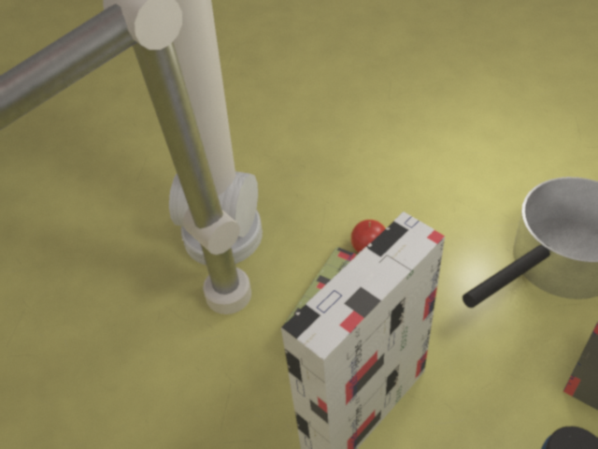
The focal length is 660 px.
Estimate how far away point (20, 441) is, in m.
0.911
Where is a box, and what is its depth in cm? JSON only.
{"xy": [363, 337], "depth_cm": 67.8}
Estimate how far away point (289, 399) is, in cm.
92.3
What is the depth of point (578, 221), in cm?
109.5
